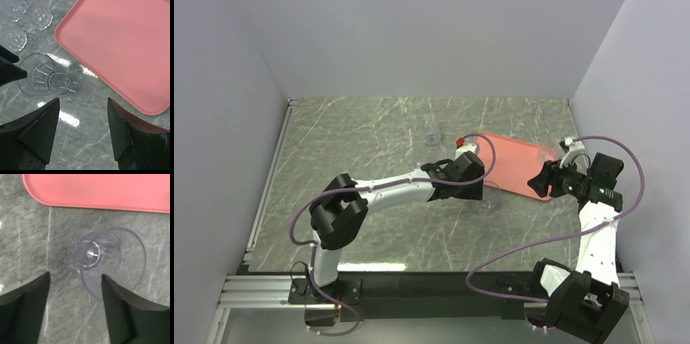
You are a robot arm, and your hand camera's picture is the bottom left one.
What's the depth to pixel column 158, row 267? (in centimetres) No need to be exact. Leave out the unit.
30
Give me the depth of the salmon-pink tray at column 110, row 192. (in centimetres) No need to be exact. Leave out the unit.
23
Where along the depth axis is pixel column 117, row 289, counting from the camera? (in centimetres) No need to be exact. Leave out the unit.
10
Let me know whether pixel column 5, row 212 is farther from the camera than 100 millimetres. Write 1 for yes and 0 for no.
1
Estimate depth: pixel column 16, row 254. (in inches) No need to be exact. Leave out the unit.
8
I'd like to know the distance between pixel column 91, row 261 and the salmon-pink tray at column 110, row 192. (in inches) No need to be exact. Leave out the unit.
5
